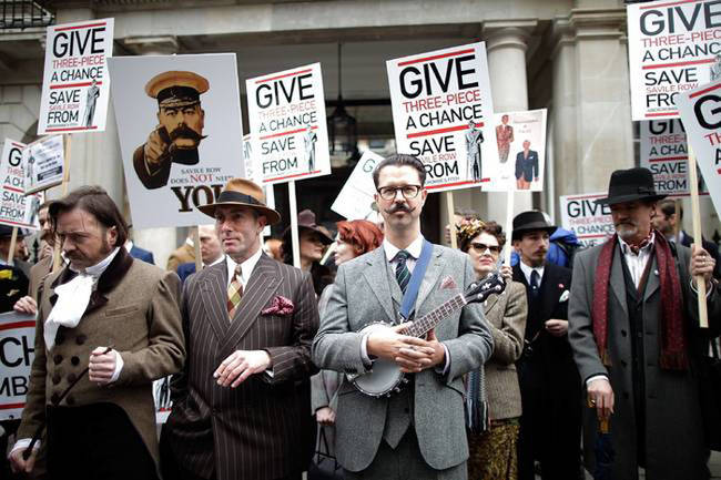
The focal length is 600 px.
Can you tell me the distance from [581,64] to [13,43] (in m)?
11.2

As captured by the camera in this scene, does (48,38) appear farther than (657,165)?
No

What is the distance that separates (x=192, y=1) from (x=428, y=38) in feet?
14.1

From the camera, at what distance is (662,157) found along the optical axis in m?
6.84

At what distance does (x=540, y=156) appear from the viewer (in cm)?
613

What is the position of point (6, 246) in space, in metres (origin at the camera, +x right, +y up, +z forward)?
(-3.91, -0.07, 6.62)

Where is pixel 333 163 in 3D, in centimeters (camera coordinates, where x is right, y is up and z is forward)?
(-61, 172, 1354)

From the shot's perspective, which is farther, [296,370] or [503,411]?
[503,411]

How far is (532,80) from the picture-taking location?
1304 centimetres

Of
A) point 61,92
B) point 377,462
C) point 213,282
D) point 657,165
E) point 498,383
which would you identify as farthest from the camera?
point 657,165

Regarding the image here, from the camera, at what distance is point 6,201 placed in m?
7.38

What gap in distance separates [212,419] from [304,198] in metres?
12.1

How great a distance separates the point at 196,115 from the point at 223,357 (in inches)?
74.5

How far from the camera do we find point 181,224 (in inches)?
164

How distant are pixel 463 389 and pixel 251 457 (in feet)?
3.62

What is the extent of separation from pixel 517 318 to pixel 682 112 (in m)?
1.71

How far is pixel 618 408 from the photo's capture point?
3627mm

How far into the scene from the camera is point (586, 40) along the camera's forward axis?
9.94 meters

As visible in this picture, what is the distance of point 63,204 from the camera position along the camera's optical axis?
3029mm

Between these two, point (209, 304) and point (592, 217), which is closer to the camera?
point (209, 304)

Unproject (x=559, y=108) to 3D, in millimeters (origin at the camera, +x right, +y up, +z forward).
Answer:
(3444, 2283, 10398)

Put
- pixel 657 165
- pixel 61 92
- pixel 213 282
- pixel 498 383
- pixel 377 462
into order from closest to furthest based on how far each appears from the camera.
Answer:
pixel 377 462 < pixel 213 282 < pixel 498 383 < pixel 61 92 < pixel 657 165

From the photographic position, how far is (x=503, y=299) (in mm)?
3996
